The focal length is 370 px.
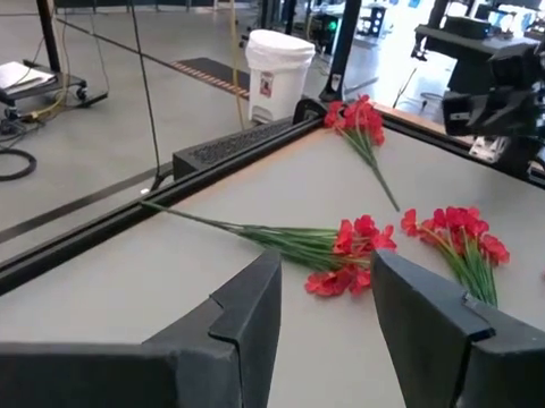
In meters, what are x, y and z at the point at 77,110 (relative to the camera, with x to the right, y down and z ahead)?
(-1.342, -0.647, 2.607)

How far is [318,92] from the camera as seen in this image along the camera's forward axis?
11.561 ft

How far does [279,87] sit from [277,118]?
237mm

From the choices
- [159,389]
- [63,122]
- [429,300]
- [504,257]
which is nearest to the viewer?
[159,389]

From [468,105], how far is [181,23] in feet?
17.356

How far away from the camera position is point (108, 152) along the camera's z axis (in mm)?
2222

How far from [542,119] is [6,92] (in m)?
2.729

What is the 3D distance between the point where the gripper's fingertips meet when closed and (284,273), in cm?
30.5

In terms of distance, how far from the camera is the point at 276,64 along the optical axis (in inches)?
97.18

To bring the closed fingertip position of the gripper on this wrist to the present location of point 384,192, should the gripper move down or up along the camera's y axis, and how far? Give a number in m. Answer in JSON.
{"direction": "up", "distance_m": 0.039}

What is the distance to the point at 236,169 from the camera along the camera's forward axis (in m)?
0.572

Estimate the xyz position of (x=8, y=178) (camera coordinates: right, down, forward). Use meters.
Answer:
(-1.308, -0.126, 1.881)

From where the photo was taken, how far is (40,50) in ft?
10.260

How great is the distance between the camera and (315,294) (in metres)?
0.389

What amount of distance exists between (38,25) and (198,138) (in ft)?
8.516

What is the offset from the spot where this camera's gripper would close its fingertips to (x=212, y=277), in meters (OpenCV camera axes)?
(-0.078, 0.057, 0.283)

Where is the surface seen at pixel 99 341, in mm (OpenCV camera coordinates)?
(-145, 116, 315)

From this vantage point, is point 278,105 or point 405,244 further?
point 278,105

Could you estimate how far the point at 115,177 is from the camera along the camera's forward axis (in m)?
2.025

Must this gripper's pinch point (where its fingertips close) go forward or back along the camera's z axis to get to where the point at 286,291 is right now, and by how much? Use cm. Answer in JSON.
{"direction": "forward", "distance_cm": 27.9}

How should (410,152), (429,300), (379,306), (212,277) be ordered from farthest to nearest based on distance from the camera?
(410,152) > (212,277) > (379,306) > (429,300)

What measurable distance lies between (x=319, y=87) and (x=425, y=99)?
1.052 meters

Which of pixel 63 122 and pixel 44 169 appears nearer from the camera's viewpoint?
pixel 44 169

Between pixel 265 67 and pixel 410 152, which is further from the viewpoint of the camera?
pixel 265 67

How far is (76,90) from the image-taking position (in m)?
2.681

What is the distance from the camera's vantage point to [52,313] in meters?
0.332

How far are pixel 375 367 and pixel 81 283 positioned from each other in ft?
0.947
